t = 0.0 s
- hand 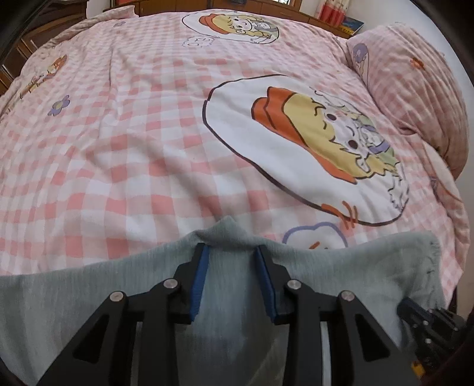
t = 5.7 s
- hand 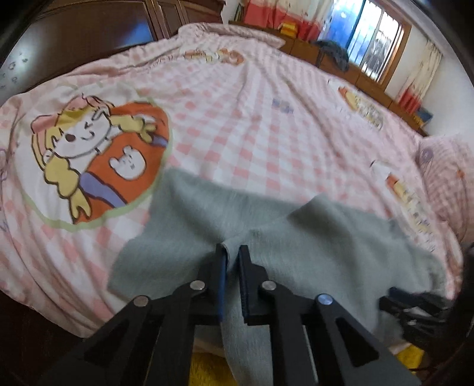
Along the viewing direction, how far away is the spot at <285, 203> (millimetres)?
Around 181 mm.
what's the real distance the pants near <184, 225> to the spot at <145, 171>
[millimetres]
I'd say 74 mm.
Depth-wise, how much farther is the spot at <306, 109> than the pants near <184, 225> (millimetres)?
About 268 mm further away.
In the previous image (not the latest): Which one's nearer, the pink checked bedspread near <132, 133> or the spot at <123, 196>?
The spot at <123, 196> is in front.
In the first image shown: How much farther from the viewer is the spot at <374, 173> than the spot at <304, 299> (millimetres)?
113 mm more distance.
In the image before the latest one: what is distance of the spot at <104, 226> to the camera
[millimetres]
I'd say 104 mm.
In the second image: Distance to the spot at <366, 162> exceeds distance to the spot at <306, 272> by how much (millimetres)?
That's about 205 mm.
